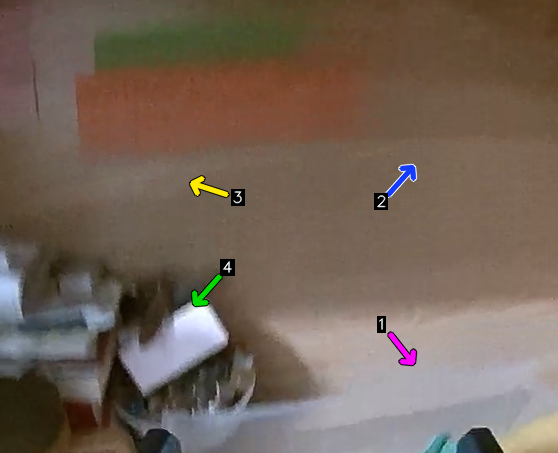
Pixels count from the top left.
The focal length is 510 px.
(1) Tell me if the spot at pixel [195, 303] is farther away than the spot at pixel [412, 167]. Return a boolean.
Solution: false
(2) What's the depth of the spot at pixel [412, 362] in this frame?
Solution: 0.447 meters
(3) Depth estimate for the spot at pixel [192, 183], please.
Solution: 0.367 meters
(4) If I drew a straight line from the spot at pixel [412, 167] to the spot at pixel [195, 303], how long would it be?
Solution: 0.198 meters
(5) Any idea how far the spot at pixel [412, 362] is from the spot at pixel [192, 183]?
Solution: 0.258 meters
